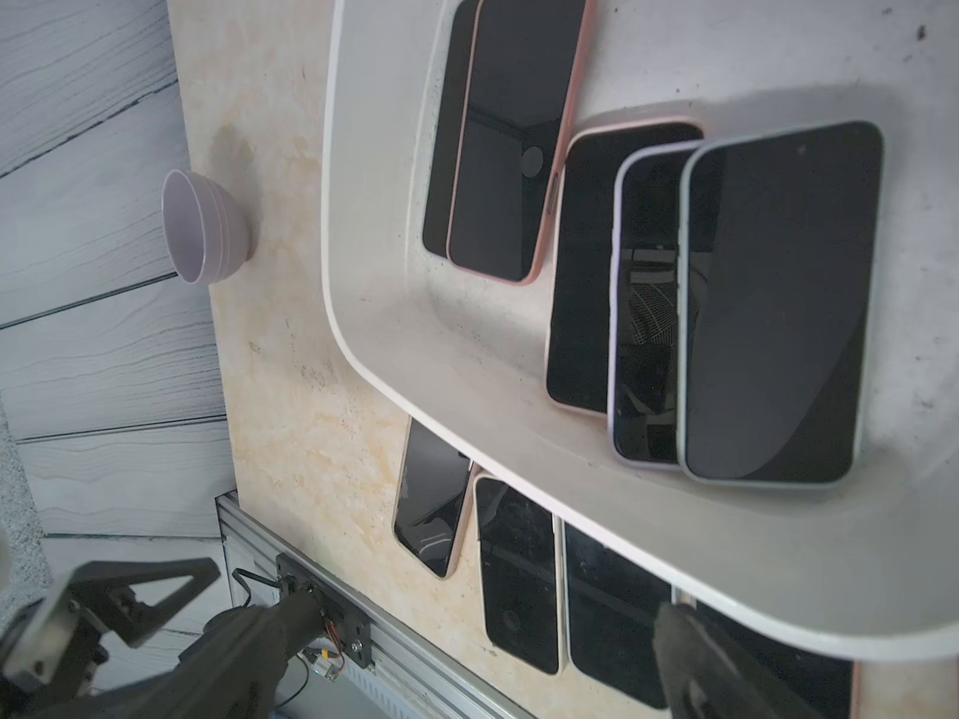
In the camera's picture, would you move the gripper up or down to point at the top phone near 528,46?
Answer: Up.
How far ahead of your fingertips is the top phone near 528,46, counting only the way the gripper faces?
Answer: Roughly 23.1 centimeters.
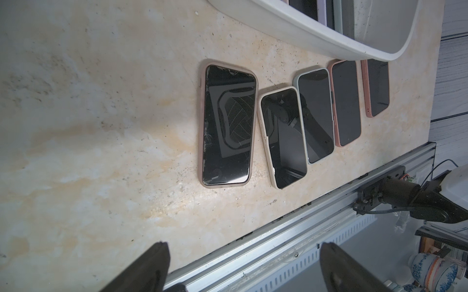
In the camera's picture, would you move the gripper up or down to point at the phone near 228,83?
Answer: Up.
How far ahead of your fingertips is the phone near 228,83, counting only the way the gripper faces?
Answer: Roughly 16.9 centimeters.
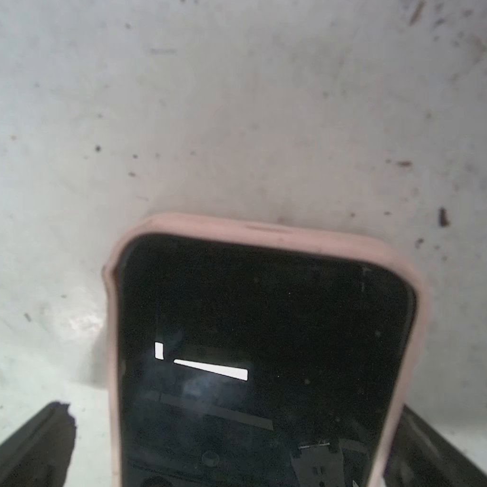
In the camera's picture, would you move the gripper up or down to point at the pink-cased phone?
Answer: Up.
